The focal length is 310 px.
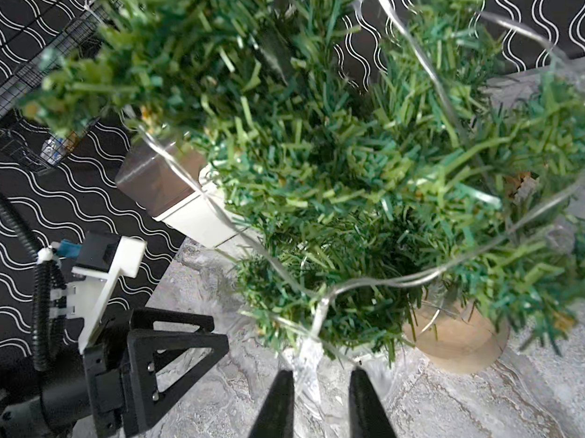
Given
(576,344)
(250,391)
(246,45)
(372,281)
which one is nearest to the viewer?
(246,45)

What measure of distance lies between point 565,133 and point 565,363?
0.241 m

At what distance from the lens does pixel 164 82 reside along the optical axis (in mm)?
92

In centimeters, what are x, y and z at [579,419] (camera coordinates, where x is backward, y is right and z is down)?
(-22.5, 22.5, 14.7)

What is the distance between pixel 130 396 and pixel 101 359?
34 mm

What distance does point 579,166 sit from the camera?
4.21 inches

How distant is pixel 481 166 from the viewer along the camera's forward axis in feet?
0.347

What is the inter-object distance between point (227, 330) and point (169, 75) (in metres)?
0.486

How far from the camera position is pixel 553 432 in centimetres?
23.1

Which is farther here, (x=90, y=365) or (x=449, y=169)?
(x=90, y=365)

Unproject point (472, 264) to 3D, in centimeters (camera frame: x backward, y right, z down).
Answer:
(-11.9, 7.3, 1.7)

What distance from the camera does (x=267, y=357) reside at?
1.464 feet

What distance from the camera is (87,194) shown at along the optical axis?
0.701 m

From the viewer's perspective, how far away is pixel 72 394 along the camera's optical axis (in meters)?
0.263

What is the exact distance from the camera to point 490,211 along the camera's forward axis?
0.342 ft

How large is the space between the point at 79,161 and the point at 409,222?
0.728 meters

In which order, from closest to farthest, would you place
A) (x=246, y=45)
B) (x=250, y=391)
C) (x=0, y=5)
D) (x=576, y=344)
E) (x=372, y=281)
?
(x=246, y=45) < (x=372, y=281) < (x=576, y=344) < (x=250, y=391) < (x=0, y=5)

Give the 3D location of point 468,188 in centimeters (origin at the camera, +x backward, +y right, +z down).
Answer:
(-10.4, 6.2, -1.0)

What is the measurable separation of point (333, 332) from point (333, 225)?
0.045 m

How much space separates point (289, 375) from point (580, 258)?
0.115 meters

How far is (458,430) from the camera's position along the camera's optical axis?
271 mm

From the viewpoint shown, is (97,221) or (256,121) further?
(97,221)

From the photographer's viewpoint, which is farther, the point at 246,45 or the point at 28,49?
the point at 28,49
